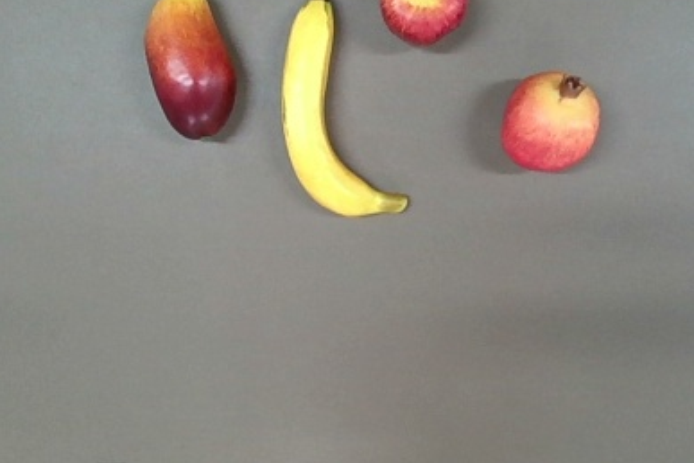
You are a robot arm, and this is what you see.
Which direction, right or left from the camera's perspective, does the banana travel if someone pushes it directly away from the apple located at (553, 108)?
Left.

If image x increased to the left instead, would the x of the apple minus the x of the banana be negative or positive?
Negative.

